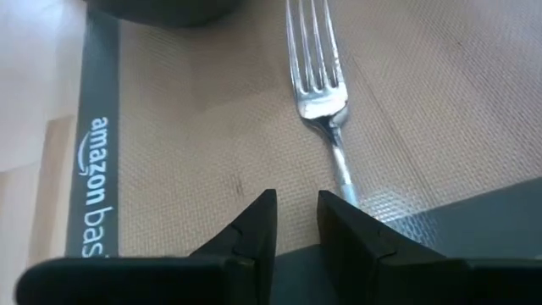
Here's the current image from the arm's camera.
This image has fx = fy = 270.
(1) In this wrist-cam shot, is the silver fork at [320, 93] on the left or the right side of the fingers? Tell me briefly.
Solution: Right for the silver fork at [320, 93].
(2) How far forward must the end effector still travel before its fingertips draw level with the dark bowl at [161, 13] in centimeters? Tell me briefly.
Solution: Close to 7.9 cm.
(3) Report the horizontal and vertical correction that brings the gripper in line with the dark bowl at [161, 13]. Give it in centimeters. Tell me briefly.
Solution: 7.5 cm left and 7.6 cm up in the gripper's frame.
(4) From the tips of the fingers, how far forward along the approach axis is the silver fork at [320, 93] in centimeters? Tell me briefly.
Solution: Still 4.4 cm.
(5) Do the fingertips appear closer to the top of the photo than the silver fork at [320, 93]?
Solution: No.
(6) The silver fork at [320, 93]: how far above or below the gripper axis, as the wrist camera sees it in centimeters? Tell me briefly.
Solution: Target offset 3.6 cm up.
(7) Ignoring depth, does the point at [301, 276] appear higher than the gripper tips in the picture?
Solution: No.
